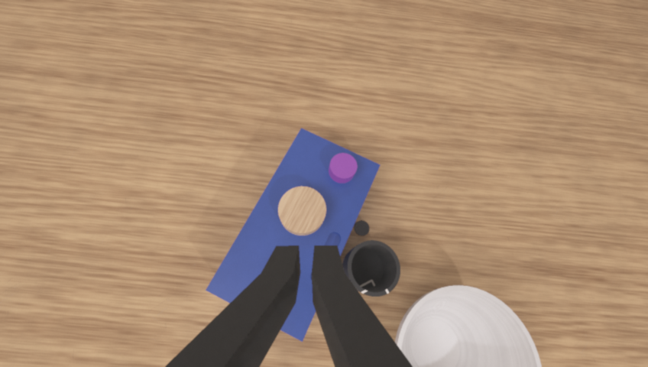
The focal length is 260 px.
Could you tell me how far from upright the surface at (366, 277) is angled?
90 deg

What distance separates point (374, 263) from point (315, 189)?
12 centimeters

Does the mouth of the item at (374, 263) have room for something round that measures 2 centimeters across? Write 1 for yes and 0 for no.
1

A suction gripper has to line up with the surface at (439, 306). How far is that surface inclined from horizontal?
55 deg

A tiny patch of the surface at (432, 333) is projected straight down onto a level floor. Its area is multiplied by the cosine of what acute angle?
0 deg

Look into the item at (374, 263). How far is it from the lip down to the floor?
4 centimeters

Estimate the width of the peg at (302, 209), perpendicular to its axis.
5 centimeters

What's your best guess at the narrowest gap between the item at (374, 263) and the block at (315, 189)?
1 centimeter

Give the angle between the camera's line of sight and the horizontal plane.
71 deg

